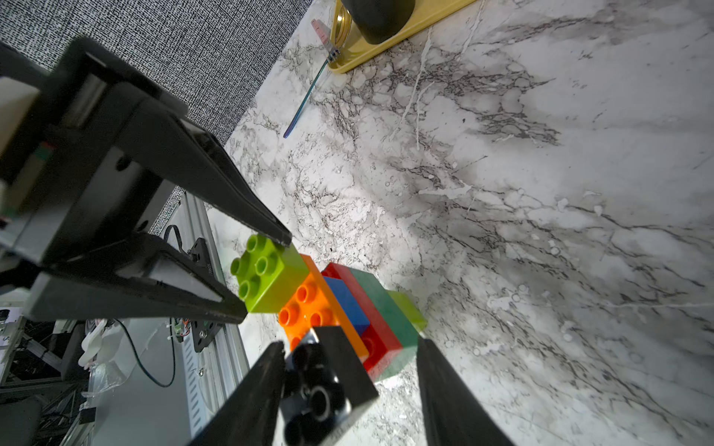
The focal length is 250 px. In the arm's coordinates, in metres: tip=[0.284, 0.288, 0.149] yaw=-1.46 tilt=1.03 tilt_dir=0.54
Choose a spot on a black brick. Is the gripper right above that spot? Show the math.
Black brick: at (328, 385)
Where the gripper would land: (350, 358)
Error right in the picture ~ -0.004 m
Error up in the picture ~ -0.008 m
Picture right, in the arm's axes = (cos(yaw), sin(yaw)) = (cos(-1.46), sin(-1.46)) = (0.111, -0.994)
Picture up, in the arm's axes = (-sin(yaw), cos(yaw)) = (0.994, 0.111)
Move = error right * picture right + error up * picture up = -0.004 * (0.111, -0.994) + (-0.008) * (0.994, 0.111) = (-0.008, 0.003) m
Target = tip + move = (0.284, 0.288) + (-0.008, 0.003) = (0.276, 0.291) m
Distance to move = sqrt((-0.008)**2 + 0.003**2) = 0.009 m
Lined up (within 0.02 m)? 0.009 < 0.02, so yes
